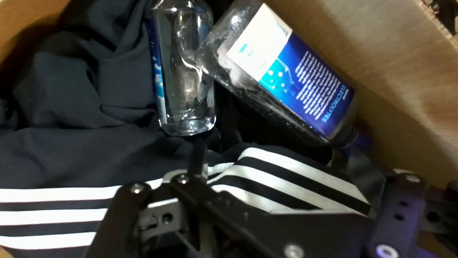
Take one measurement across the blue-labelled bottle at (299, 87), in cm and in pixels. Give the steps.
Real span ≈ 15.4 cm
Endpoints: (216, 23), (357, 131)
Span in the image = √((357 - 216)² + (131 - 23)²) = 178 px
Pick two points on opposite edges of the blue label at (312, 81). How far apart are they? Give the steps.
Real span ≈ 4.7 cm
Endpoints: (290, 109), (327, 64)
Span in the image = √((327 - 290)² + (109 - 64)²) = 58 px
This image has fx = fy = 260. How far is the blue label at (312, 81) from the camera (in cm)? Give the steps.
Distance from the camera = focal length · real span / span in the image = 260 · 4.7 / 58 = 21.1 cm
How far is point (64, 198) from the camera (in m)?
0.22
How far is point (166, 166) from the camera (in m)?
0.26
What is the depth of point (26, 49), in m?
0.26
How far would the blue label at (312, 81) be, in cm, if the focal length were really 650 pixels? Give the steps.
Distance from the camera = focal length · real span / span in the image = 650 · 4.7 / 58 = 52.7 cm
